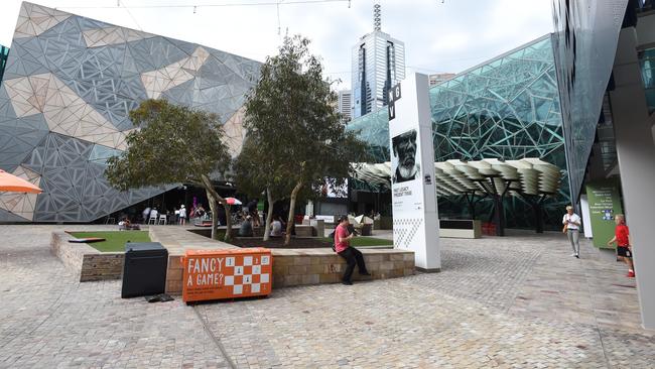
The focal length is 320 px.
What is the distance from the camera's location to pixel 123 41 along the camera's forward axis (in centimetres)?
2909

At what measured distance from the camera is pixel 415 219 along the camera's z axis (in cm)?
888

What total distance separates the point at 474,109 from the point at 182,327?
1356 inches

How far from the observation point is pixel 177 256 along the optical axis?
609 cm

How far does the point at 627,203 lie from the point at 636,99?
1.47m

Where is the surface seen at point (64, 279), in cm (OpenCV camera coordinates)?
(-575, 209, 706)

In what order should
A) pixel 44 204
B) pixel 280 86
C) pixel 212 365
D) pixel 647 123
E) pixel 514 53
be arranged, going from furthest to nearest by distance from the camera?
pixel 514 53 > pixel 44 204 > pixel 280 86 > pixel 647 123 > pixel 212 365

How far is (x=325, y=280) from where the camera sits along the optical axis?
732 centimetres

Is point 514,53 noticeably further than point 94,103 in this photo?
Yes

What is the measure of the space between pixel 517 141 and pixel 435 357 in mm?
31163

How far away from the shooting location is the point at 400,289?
263 inches

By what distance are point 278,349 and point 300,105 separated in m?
8.42

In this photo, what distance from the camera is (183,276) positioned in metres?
5.52

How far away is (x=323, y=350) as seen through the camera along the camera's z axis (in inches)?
144

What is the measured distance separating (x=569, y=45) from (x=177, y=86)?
3098cm

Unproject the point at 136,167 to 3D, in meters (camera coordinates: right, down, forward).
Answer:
(-6.11, -0.53, 10.30)

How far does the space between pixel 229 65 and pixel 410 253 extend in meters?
33.2

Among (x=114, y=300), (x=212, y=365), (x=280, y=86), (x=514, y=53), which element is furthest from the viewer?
(x=514, y=53)

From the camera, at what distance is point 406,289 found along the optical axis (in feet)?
21.9

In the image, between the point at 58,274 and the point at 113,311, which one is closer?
the point at 113,311

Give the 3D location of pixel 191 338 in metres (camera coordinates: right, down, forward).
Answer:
(-1.65, 1.88, 3.93)

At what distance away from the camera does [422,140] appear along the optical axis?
882 centimetres

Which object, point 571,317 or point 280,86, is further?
point 280,86
